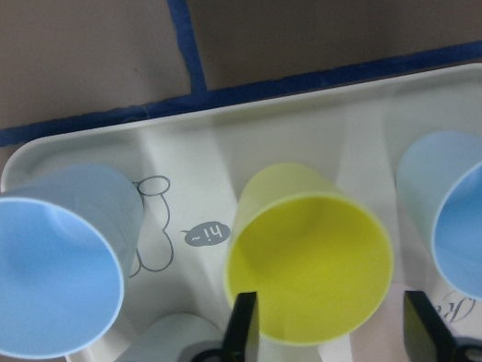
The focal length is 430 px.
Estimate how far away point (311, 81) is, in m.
0.25
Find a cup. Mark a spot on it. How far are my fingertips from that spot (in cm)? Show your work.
Where the fingertips would meet: at (330, 314), depth ≈ 16.0 cm
Cup: at (61, 304), depth ≈ 20.5 cm
Ahead = object depth - fingertip depth = 20.5 - 16.0 = 4.5 cm
Right of the fingertips ≈ -12.6 cm
Down from the fingertips ≈ 1.2 cm
Total distance = √(ahead² + right² + down²) = √(4.5² + (-12.6)² + 1.2²) = 13.4 cm
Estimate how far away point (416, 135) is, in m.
0.26
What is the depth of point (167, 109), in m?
0.24
